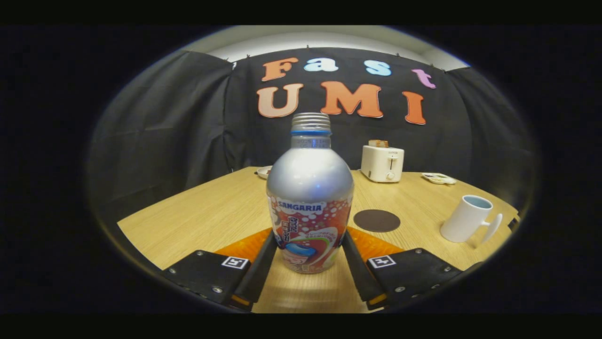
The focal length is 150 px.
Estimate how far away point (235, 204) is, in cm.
33.9
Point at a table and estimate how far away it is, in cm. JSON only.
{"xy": [207, 212], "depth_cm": 28.6}
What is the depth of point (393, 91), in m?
0.586
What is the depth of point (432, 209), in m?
0.272
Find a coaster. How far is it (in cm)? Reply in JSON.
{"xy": [376, 221], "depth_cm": 26.3}
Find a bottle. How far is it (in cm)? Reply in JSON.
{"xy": [309, 197], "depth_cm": 9.7}
